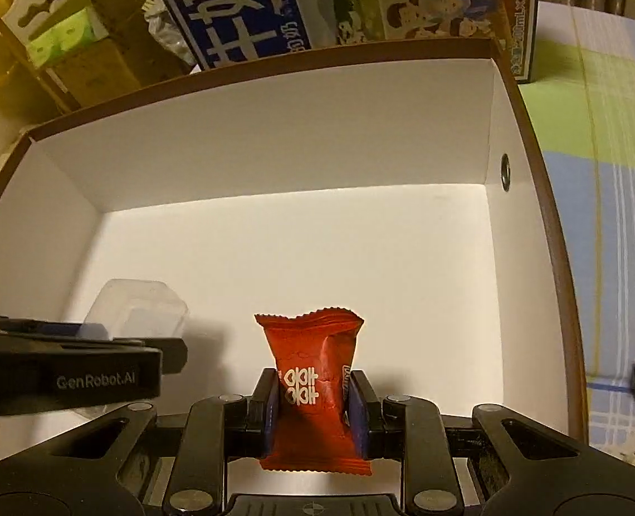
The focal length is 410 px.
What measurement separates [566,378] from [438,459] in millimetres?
61

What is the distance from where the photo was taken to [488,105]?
0.693ft

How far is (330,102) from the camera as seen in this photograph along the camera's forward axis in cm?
23.0

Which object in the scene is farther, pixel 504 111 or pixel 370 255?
pixel 370 255

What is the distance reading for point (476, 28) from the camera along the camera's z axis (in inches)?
10.82

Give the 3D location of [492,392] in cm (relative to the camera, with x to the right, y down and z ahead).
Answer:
(9.4, 7.1, 20.2)

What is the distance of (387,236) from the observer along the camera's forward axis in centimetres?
26.9

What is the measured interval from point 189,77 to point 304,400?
7.67 inches

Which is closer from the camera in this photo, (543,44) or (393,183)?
(393,183)

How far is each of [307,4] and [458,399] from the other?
279mm

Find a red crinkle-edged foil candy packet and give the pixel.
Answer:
(310, 379)

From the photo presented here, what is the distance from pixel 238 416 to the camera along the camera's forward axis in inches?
3.74

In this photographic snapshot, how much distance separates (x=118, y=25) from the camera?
846 mm

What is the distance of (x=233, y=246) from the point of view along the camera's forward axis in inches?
11.67

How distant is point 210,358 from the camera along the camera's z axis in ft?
0.835

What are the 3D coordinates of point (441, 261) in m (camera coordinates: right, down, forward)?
(0.076, 0.002, 0.250)

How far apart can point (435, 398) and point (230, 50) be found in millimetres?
285

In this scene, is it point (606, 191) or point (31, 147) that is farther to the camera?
point (31, 147)
